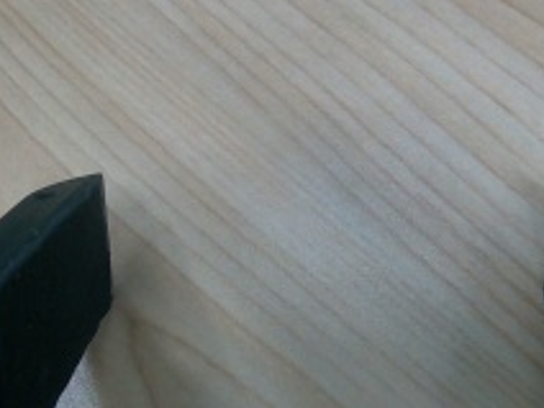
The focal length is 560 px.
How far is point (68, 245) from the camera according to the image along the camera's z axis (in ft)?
0.246

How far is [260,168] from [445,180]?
0.122ft

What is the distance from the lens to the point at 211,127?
11.8 centimetres

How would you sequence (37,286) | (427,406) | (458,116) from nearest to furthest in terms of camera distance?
(37,286)
(427,406)
(458,116)

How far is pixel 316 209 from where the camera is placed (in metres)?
0.109

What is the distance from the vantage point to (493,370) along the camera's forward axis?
9.6 centimetres

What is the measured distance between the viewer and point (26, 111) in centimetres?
12.0

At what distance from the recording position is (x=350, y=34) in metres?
0.129

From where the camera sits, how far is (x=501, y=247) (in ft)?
0.346

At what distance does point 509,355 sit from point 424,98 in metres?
0.055

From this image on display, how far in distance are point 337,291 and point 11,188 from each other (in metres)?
0.068

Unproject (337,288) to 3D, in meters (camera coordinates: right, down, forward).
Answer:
(0.012, 0.015, 0.102)

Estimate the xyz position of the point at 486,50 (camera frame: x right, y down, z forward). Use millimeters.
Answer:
(49, -35, 126)

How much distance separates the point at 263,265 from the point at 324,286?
1.2cm

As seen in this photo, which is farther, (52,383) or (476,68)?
(476,68)

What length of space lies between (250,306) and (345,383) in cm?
2.1

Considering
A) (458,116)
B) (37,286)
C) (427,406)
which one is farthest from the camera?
(458,116)

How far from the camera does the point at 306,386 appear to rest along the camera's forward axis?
95 mm

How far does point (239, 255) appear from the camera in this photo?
105 mm

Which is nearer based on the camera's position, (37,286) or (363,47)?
(37,286)

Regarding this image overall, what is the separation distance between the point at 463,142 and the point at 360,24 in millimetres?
38

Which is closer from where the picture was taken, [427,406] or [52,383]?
[52,383]

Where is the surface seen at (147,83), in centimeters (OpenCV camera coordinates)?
(-2.8, -2.7, 12.3)
